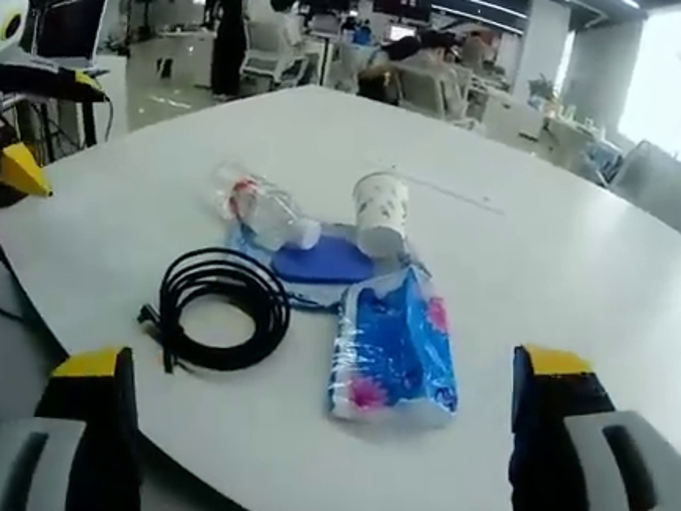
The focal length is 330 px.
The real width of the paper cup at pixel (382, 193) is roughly 57 mm.
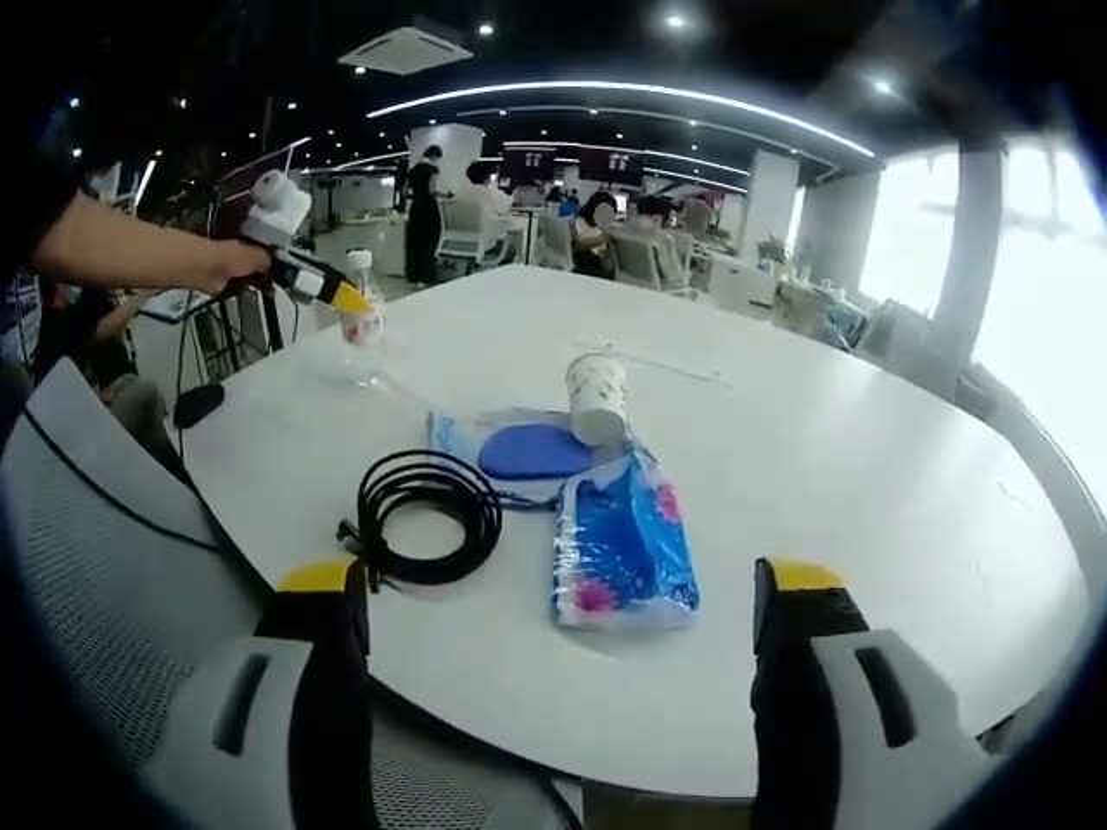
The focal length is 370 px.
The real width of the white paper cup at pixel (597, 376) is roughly 58 mm.
